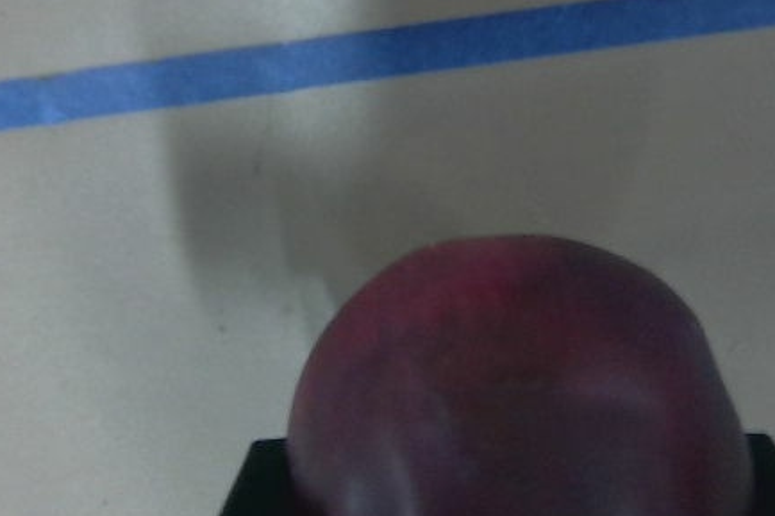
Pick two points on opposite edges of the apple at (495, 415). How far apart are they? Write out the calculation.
Actual size ~ 8.0 cm
Opposite edges: (290, 415), (736, 415)
Size in pixels = 736 - 290 = 446 px
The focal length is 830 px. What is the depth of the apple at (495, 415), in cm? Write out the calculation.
Distance from the camera = focal length * actual size / size in pixels = 830 * 8.0 / 446 = 14.9 cm
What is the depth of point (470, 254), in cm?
16.9
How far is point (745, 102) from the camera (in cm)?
18.0
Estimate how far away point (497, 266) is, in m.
0.161
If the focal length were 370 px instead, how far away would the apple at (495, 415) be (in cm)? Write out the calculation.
Distance from the camera = focal length * actual size / size in pixels = 370 * 8.0 / 446 = 6.6 cm
